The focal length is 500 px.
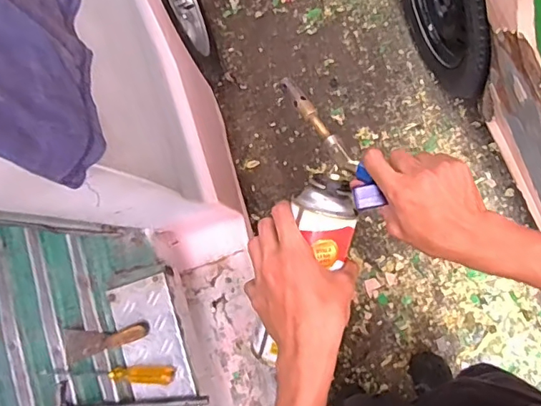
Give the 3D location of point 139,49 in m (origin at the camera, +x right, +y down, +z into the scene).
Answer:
(-0.195, -0.241, 0.826)

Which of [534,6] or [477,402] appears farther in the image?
[534,6]

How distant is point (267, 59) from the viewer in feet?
5.178

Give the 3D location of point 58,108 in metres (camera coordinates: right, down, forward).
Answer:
(-0.190, -0.090, 0.512)

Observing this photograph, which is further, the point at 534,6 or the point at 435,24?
the point at 435,24

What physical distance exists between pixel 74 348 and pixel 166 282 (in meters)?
0.185

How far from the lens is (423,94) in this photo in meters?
1.467

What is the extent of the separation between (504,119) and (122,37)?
2.610 feet

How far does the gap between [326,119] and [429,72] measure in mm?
351

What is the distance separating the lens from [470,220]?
0.418m

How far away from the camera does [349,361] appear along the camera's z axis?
137.2cm

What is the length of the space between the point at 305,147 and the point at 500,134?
585mm

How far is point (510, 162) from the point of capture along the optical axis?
1.153 metres

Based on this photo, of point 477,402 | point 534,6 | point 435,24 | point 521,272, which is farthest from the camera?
point 435,24

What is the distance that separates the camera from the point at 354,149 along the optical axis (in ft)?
4.835

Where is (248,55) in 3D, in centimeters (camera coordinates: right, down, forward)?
(-5.8, -46.6, 159.5)

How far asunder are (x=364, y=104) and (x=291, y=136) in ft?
0.796

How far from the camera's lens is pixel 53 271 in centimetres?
100.6

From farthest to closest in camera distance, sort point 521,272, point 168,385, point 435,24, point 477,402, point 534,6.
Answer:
point 435,24 > point 168,385 > point 534,6 > point 477,402 > point 521,272

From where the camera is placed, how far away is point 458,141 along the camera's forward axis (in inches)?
55.71

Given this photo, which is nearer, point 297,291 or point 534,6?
point 297,291

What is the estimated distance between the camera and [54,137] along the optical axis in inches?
19.60

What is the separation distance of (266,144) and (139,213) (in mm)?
781
